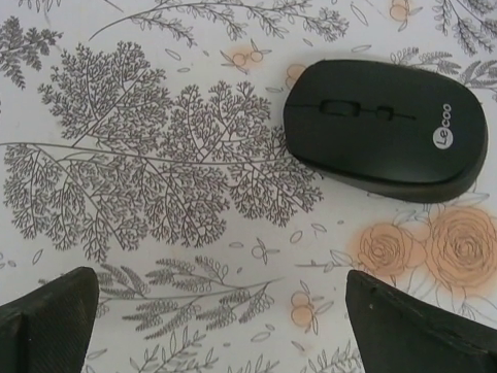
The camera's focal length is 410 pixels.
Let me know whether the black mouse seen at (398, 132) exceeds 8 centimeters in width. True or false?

false

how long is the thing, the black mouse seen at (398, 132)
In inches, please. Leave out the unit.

3.6

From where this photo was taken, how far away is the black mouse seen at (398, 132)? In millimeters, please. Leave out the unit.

175

